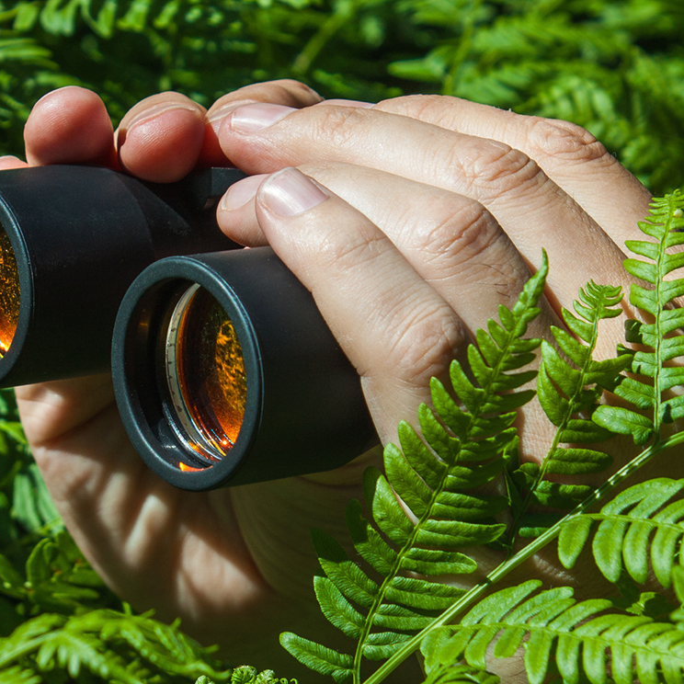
Input: What's the depth of the binocular objective lens at (x=205, y=375) in this frame?
Output: about 26.3 cm
Input: How far is the fern leaflet at (x=570, y=406) from where the picture was taken?
Output: about 20.4 cm
Input: distance from camera to the spot at (x=340, y=252)?
Output: about 23.1 cm
Input: What is the distance between the camera and the spot at (x=370, y=416)?
Output: about 23.9 cm
